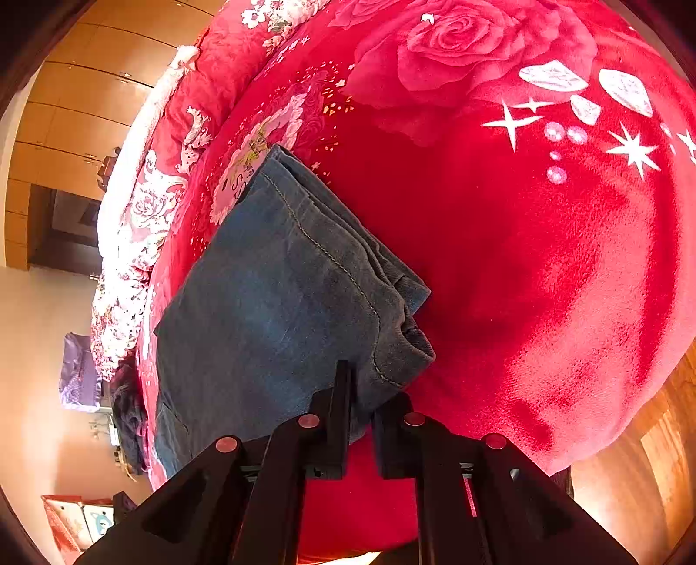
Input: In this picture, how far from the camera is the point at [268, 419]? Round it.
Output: Roughly 6 inches from the viewpoint.
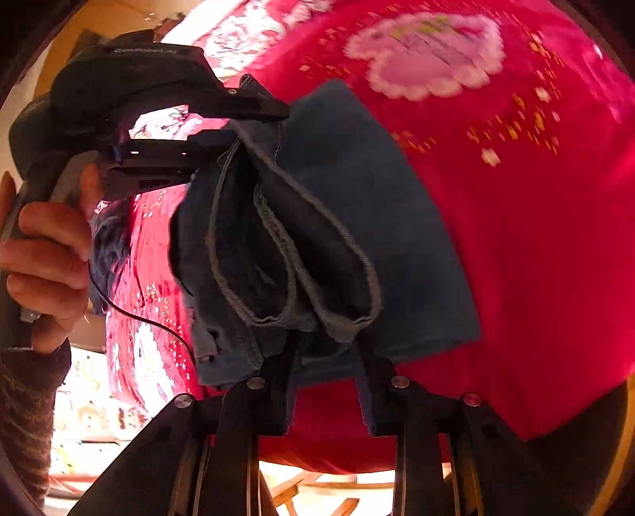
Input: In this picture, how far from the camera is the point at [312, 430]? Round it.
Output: Roughly 6 inches from the viewpoint.
